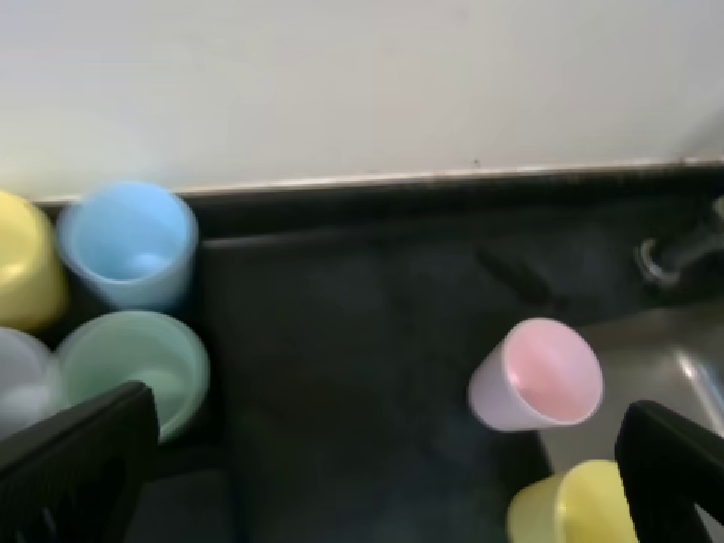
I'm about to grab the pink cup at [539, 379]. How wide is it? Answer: About 3.6 inches.
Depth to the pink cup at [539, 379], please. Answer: About 14.7 inches.
